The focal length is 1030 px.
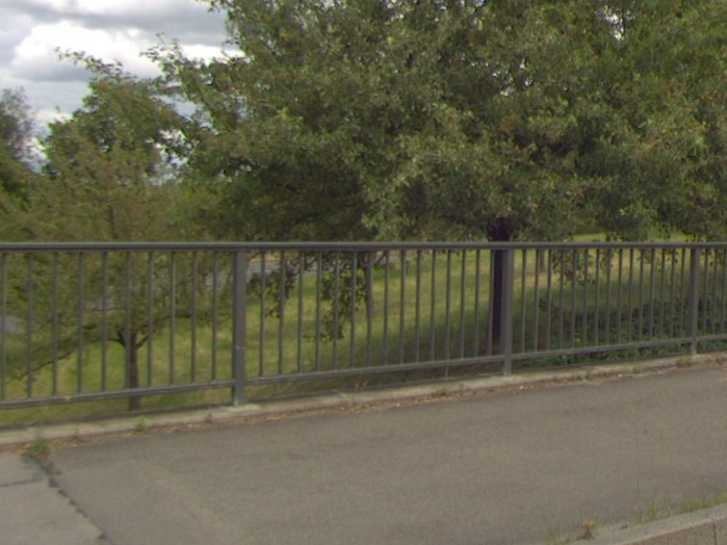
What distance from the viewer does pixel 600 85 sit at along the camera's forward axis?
1111 centimetres

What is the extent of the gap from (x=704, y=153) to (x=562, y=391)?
357cm

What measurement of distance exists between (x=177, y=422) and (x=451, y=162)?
41.1ft

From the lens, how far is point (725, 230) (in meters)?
10.2

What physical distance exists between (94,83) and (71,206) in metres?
12.0

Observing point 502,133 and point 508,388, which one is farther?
point 502,133

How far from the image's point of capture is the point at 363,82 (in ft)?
33.0

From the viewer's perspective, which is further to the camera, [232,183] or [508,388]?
[232,183]

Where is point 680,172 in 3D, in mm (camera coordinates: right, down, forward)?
(3126, -953, 9830)

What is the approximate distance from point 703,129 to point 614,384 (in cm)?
348

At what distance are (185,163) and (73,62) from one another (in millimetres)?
2116

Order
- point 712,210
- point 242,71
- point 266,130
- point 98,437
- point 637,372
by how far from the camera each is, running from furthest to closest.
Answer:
1. point 98,437
2. point 242,71
3. point 712,210
4. point 266,130
5. point 637,372

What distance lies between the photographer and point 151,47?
45.4 ft

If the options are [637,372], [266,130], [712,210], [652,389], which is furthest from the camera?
[712,210]

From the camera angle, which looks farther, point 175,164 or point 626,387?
point 175,164

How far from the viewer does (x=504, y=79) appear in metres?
12.3

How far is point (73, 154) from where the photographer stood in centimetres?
2498

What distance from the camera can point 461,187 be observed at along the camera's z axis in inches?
395

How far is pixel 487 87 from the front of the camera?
473 inches

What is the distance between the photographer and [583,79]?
36.4 feet

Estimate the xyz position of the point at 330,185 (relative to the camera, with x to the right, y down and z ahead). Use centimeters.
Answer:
(-39, -107, 1326)

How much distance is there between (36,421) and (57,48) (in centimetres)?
1598

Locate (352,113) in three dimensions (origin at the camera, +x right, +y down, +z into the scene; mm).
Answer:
(-97, -1644, 11238)
